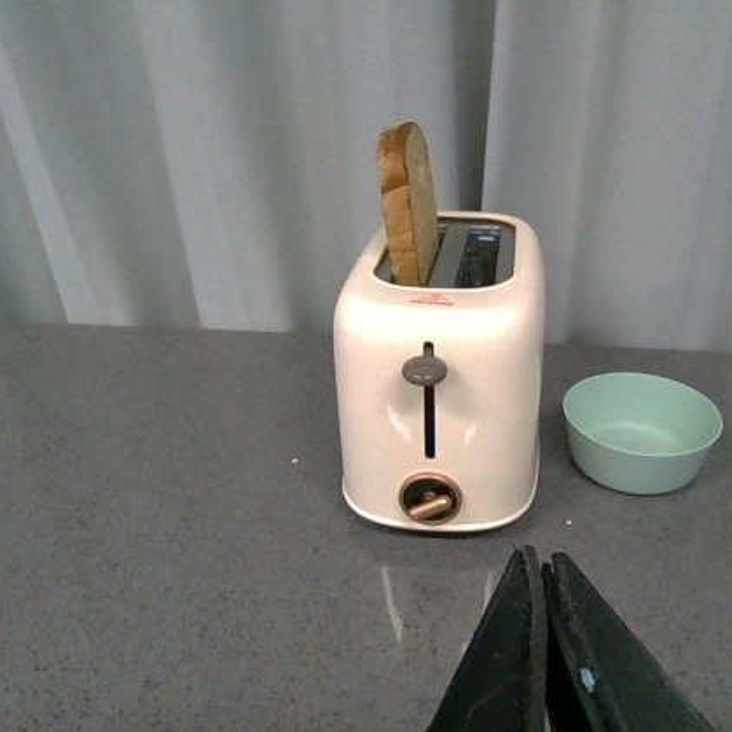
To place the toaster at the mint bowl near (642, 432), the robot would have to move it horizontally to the right in the image.
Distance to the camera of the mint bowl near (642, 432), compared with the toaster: farther.
